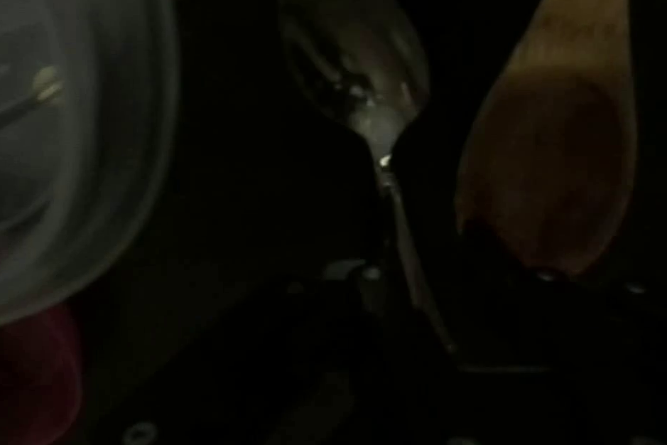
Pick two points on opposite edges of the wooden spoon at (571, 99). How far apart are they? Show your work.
True size ≈ 3.7 cm
Endpoints: (500, 75), (636, 122)
Size in the image = sqrt((636 - 500)^2 + (122 - 75)^2) = 144 px
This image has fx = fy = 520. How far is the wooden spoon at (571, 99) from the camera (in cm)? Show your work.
Distance = focal length * true size / size in the image = 520 * 3.7 / 144 = 13.4 cm
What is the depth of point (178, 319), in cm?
21.1
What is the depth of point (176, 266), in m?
0.193
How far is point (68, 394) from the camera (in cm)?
22.4
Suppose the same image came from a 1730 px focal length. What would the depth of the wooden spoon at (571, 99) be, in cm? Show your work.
Distance = focal length * true size / size in the image = 1730 * 3.7 / 144 = 44.5 cm
